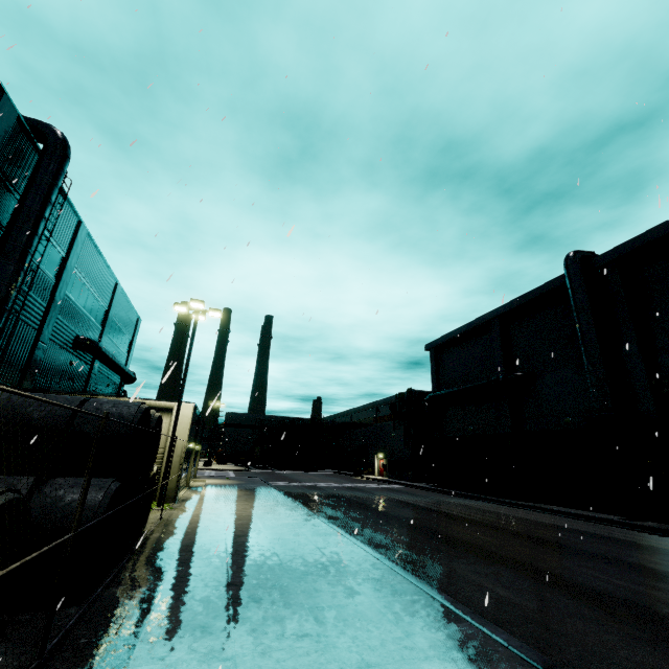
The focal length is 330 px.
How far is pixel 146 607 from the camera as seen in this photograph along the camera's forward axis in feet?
19.4

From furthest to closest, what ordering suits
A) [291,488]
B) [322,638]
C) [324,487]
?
[324,487], [291,488], [322,638]

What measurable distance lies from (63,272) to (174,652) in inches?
822

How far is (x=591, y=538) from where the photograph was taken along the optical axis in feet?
45.6

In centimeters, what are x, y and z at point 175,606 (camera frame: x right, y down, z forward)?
(-266, 455, 559)

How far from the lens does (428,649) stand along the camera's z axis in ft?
15.3

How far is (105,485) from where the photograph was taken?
682cm

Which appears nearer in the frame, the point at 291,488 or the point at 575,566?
the point at 575,566

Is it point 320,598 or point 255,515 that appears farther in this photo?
point 255,515

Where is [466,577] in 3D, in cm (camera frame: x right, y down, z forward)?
(336, 618, 851)

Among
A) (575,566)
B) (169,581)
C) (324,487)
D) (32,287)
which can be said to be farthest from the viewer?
(324,487)

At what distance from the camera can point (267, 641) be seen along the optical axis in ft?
15.4

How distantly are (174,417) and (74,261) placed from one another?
36.5ft

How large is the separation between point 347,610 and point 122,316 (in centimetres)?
3149

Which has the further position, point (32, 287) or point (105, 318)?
point (105, 318)

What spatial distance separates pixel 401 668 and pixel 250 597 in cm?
308

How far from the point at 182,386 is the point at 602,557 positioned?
59.9ft

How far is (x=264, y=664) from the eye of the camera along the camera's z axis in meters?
4.18

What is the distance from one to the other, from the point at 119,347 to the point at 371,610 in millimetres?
31943

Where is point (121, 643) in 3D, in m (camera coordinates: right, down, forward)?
(-3.05, 4.43, 4.79)

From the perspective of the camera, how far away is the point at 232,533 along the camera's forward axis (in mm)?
10758

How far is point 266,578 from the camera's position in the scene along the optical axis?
7.04 meters

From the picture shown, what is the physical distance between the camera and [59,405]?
3.71 meters
